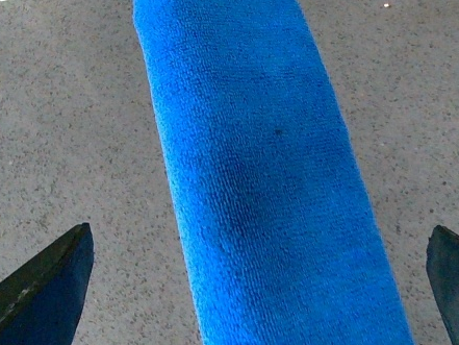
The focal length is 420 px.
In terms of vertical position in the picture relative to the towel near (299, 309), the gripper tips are further up.
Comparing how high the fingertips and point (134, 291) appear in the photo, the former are higher.
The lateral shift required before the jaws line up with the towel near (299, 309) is 2.6 centimetres right.
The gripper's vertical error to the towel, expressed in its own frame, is 7.5 centimetres down.
